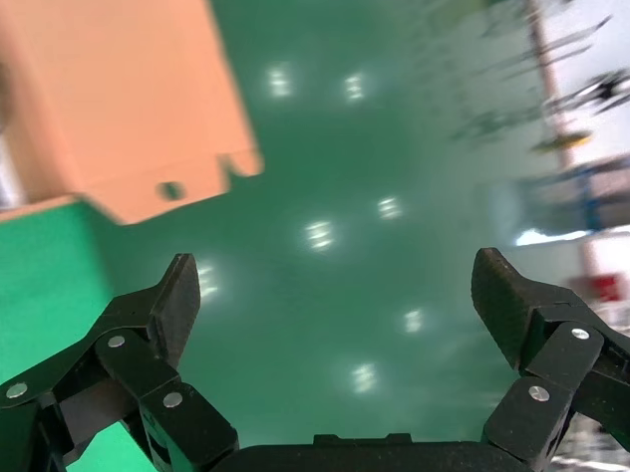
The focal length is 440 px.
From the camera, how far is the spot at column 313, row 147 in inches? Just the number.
30.9
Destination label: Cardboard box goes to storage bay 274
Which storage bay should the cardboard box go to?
The cardboard box should go to storage bay 274.
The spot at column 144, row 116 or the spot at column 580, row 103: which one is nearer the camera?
spot at column 144, row 116
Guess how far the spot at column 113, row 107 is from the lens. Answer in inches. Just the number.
16.1
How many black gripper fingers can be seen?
Two
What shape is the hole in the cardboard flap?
Roughly round
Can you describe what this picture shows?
A black two-fingered gripper is over a shiny green surface, with an open piece of orange-tan cardboard at the upper left and blurry clutter along the right side.
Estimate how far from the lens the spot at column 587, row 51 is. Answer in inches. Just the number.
171.0
